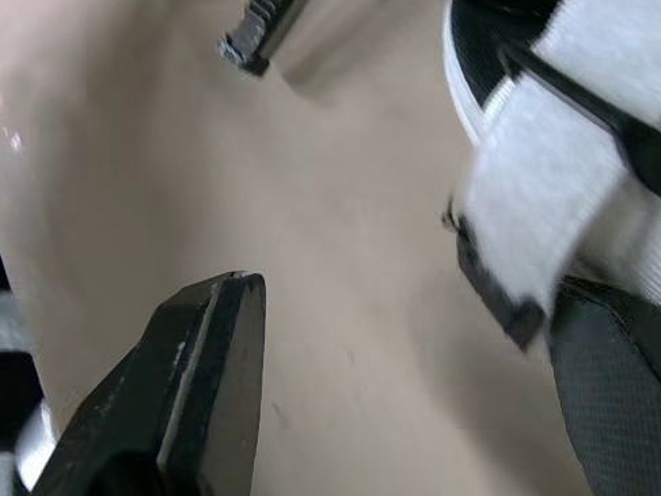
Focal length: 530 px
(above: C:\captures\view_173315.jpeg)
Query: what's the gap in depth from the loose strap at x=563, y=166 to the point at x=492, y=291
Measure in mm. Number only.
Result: 21
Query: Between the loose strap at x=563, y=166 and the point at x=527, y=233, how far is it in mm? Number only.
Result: 13
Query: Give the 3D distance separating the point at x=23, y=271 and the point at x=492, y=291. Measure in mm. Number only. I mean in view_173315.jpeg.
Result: 172
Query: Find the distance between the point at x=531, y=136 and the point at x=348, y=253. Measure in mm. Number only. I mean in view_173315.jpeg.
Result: 66
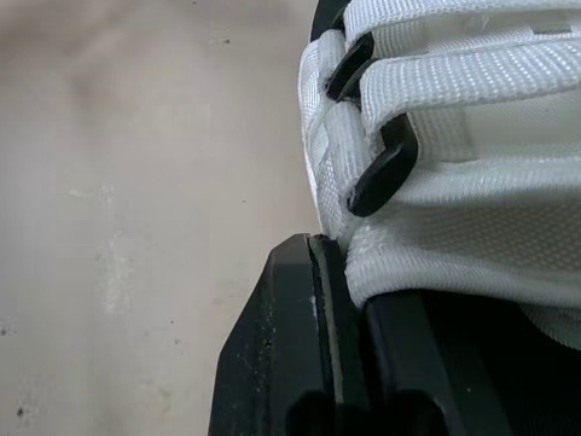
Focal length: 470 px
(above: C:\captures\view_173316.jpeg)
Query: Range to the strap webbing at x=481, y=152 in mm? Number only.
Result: 62
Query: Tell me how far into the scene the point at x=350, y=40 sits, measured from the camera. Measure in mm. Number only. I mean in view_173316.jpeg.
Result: 84
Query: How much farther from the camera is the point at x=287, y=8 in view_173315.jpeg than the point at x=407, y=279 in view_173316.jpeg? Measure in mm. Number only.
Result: 90
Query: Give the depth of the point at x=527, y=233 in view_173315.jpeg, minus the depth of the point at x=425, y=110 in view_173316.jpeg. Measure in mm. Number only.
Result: 21
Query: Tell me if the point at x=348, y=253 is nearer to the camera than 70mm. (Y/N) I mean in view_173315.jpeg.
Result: N
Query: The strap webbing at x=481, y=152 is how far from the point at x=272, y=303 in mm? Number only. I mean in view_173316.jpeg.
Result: 34
